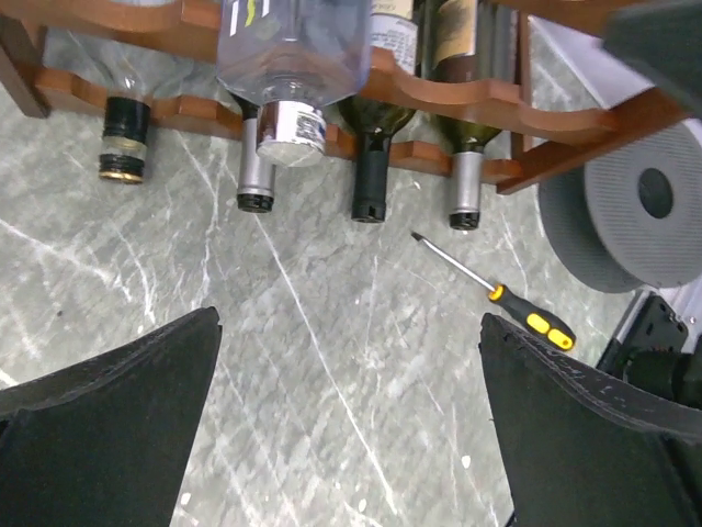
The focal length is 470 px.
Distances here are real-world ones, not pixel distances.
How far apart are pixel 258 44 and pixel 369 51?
5.9 centimetres

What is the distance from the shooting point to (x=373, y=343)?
421 millimetres

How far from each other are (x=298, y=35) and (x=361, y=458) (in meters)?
0.328

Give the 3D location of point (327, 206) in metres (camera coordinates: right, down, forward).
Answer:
(-0.020, -0.050, 0.424)

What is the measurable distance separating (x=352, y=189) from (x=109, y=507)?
1.204 ft

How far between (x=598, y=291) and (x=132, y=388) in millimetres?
532

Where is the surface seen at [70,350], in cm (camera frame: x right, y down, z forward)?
(-20.0, 6.2, 34.3)

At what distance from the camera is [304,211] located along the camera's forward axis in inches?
16.39

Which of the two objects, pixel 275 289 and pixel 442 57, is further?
pixel 442 57

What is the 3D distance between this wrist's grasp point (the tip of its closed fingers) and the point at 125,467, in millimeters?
74

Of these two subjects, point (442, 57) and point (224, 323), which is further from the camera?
point (442, 57)

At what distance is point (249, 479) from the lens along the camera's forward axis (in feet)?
1.217

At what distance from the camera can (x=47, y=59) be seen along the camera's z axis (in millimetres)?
345

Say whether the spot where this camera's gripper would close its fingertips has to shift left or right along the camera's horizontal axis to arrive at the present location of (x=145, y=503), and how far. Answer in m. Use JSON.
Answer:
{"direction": "left", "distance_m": 0.044}

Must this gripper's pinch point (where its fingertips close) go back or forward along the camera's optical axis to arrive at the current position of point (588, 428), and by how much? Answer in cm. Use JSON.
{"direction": "back", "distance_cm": 7.4}

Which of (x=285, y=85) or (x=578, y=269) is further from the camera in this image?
(x=578, y=269)

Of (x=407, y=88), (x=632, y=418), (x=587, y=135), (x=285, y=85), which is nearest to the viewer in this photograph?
(x=632, y=418)

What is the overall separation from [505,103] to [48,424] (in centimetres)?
31.7

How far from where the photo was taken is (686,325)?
0.545 meters

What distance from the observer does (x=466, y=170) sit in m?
0.429

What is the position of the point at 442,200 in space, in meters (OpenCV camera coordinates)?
(0.091, -0.062, 0.466)

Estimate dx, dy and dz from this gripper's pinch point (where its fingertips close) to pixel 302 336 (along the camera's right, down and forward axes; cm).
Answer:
(-4.0, 4.3, 25.1)

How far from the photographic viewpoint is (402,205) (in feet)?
1.473

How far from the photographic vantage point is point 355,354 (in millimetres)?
414

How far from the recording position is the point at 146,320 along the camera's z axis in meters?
0.362

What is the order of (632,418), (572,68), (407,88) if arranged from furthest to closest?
1. (572,68)
2. (407,88)
3. (632,418)

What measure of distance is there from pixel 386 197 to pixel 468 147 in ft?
0.309
